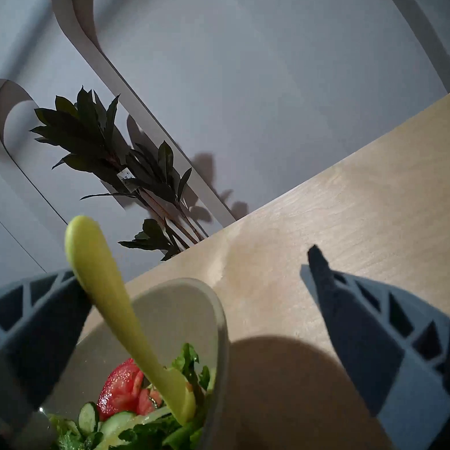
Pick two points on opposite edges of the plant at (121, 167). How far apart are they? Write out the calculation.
Actual size: about 90.6 cm
Edge pixels: (58, 96), (169, 222)
Apparent size = sqrt((169 - 58)^2 + (222 - 96)^2) = 168 px
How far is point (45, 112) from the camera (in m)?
1.249
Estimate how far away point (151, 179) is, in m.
1.550
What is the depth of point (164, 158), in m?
1.468
